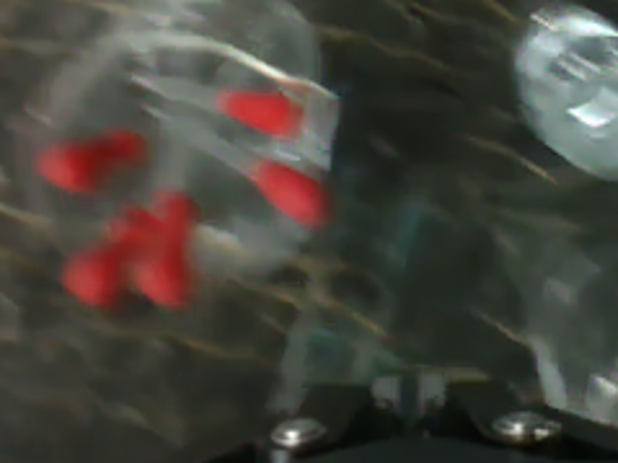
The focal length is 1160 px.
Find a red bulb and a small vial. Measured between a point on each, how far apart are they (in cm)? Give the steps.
Red bulb: pixel (81, 164), depth ≈ 47.3 cm
Small vial: pixel (588, 84), depth ≈ 47.7 cm
Difference across the image ≈ 20.8 cm
Depth difference = 47.7 - 47.3 = 0.4 cm
Distance = sqrt(difference across the image^2 + depth difference^2) = sqrt(20.8^2 + 0.4^2) = 20.8 cm
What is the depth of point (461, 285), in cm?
50.3
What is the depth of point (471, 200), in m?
0.491
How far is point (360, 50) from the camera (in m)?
0.467
